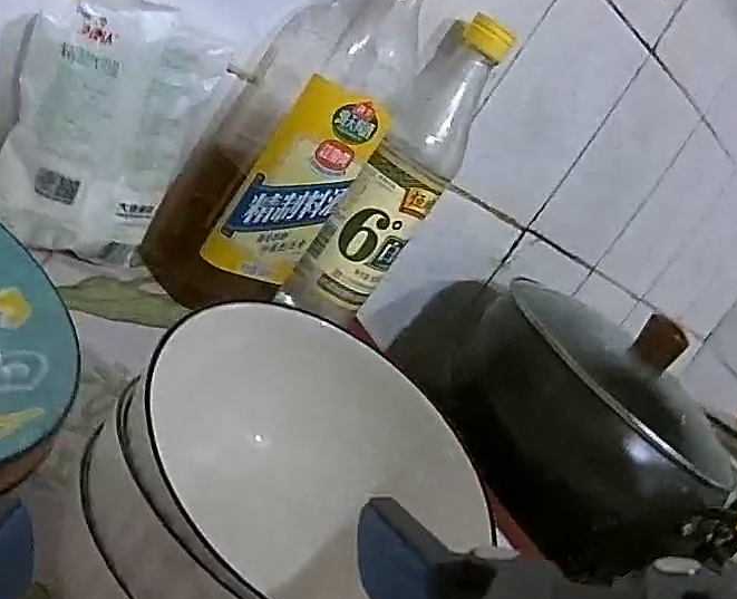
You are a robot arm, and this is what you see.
Question: How far is the lid located at <609, 351> away from the point at <690, 137> in cm?
Answer: They're about 33.8 cm apart.

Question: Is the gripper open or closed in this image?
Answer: Open

Question: Next: the point at <671, 489> or the point at <690, 137>, which is closer to the camera?
Answer: The point at <671, 489>.

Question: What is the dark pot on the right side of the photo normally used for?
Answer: Cooking food

Question: If I'm looking through this camera, how far away is the lid located at <609, 351> in cm?
Answer: The camera is 63.3 cm from the lid located at <609, 351>.

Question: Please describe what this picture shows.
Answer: The picture shows a tilted view of a kitchen surface with stacked white, dark-rimmed bowls, a dark pot with a glass lid, two labelled bottles and a plastic bag in front of a white tiled wall, with parts of a blue and grey gripper at the bottom edge.

